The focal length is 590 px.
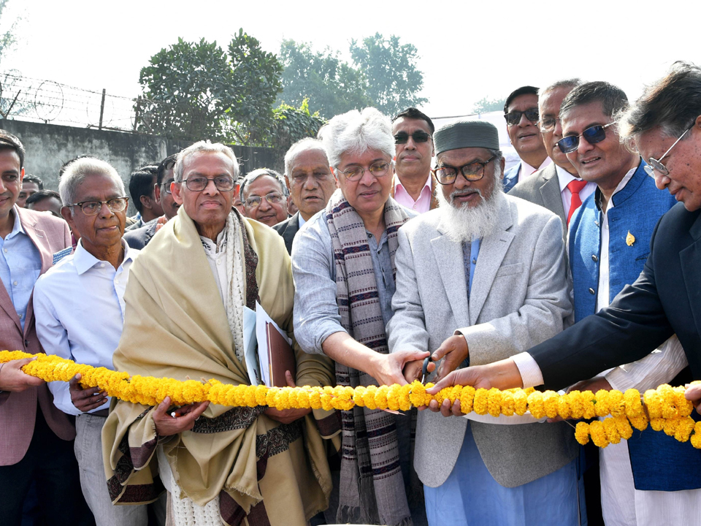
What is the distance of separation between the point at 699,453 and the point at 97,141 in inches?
505

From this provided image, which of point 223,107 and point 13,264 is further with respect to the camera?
point 223,107

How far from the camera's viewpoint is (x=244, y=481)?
286 cm

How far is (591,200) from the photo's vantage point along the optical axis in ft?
9.91

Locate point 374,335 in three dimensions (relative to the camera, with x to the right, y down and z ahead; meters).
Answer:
(0.13, 0.38, 3.04)

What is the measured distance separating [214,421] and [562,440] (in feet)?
5.69

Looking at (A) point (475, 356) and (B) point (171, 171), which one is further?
(B) point (171, 171)

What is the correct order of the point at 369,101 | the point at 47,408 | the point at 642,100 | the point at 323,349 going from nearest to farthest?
the point at 642,100
the point at 323,349
the point at 47,408
the point at 369,101

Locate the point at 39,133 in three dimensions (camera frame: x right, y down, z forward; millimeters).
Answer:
(-6102, -2547, 11816)

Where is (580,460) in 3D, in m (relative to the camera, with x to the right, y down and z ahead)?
(1.22, 1.04, 3.03)

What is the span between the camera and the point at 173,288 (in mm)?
3069

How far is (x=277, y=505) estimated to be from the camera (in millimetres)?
3048

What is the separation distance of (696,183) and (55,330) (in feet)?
11.1

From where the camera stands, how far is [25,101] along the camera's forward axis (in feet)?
36.4

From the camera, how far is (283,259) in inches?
133

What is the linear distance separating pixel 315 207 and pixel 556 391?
8.76ft

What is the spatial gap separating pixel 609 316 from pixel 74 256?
295 centimetres

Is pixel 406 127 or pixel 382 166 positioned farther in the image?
pixel 406 127

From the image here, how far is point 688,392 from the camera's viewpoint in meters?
2.13

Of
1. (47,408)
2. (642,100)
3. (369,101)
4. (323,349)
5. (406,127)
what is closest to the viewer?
(642,100)

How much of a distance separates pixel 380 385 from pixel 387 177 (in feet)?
3.66

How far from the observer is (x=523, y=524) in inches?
104

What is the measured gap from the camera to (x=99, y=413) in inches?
135
